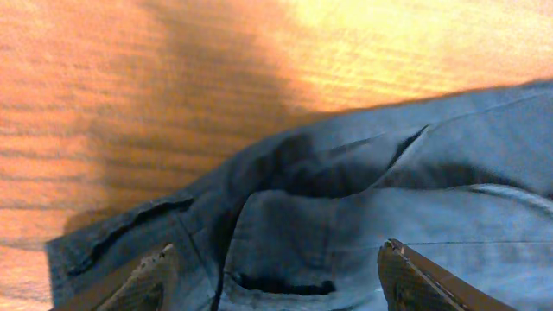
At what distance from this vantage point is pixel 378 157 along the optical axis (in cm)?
17.6

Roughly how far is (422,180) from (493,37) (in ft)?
0.50

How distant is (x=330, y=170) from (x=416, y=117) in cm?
7.8

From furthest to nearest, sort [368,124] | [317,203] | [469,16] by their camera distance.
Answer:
1. [469,16]
2. [368,124]
3. [317,203]

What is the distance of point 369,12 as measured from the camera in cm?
19.3

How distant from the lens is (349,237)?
15.3cm

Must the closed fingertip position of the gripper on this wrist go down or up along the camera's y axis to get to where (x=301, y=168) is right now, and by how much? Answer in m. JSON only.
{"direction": "up", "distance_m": 0.027}

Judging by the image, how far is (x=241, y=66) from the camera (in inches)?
6.16

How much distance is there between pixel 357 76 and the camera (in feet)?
0.59

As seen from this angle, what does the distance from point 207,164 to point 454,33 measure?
21.5 cm

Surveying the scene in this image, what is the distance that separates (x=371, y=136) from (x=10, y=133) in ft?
0.60

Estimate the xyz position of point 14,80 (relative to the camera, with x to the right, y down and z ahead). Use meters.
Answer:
(-0.115, -0.033, 0.121)

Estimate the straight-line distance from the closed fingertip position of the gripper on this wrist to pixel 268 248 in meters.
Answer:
0.05

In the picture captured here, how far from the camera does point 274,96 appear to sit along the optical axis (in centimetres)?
16.0

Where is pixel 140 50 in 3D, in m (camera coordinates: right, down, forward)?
(-0.069, -0.053, 0.140)

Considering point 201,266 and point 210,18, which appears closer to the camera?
point 201,266

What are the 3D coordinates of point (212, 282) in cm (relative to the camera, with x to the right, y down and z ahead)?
(-3.1, 6.0, 13.2)

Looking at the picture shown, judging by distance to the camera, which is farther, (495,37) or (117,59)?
(495,37)

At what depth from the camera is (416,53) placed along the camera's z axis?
202 millimetres

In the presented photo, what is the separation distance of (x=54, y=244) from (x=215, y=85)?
10.2cm

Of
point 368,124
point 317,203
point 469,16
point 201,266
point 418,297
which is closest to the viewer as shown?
point 418,297

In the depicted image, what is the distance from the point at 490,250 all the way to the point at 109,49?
25.8 cm

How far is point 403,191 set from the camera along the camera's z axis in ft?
0.57

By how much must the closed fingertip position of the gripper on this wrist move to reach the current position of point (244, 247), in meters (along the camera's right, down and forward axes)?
(-0.016, 0.011, 0.043)

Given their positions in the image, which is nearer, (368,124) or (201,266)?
(201,266)

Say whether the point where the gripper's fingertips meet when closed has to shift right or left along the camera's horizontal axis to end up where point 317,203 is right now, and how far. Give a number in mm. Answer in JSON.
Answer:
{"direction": "right", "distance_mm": 22}

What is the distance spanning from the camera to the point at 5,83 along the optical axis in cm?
12.0
